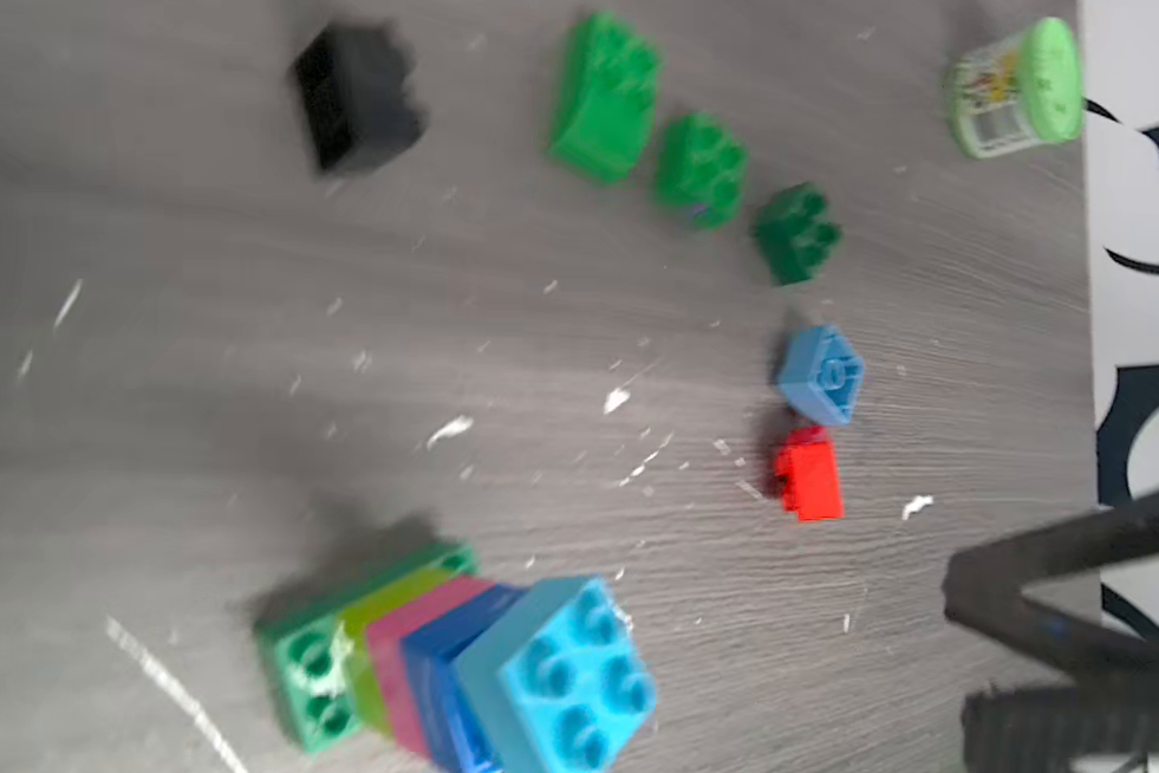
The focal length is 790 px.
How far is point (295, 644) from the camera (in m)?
0.207
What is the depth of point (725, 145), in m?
0.324
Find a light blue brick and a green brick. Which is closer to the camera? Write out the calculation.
Light blue brick: at (819, 377), depth ≈ 35.7 cm
Green brick: at (606, 111), depth ≈ 28.5 cm
Comparison: 28.5 < 35.7
Closer to the camera: green brick
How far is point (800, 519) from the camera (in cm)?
34.3
